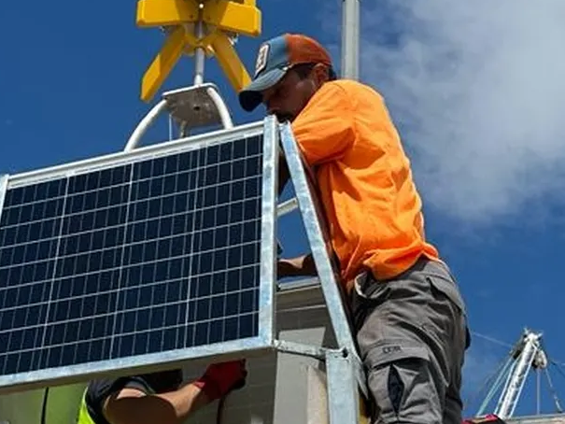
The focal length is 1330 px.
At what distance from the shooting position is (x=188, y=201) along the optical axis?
173 inches

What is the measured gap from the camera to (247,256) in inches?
162

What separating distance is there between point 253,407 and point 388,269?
1.21 m

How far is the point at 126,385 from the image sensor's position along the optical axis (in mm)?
4374

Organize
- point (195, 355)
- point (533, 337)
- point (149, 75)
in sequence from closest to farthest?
1. point (195, 355)
2. point (149, 75)
3. point (533, 337)

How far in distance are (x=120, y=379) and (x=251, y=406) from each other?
105 centimetres

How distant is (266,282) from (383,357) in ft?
1.52

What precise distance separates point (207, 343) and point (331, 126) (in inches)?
43.5

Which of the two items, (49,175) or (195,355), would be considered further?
(49,175)

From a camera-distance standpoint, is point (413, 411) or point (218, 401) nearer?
point (413, 411)

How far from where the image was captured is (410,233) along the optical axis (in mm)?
4507

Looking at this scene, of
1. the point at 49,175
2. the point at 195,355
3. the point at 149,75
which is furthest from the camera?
the point at 149,75

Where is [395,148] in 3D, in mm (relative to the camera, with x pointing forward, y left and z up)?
(4789, -406, 226)

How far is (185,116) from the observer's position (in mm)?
5536

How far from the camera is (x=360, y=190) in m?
4.57

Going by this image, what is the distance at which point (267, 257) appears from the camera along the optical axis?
13.3 ft

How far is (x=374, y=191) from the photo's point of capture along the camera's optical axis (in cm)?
456

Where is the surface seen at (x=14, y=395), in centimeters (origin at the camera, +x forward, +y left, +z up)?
(437, 89, -61)

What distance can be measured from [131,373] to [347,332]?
662mm

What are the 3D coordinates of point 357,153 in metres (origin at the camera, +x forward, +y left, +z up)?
(4.68, -0.26, 0.20)

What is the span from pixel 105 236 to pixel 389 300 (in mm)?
964

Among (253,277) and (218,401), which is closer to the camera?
(253,277)

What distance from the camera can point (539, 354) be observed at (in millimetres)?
27817
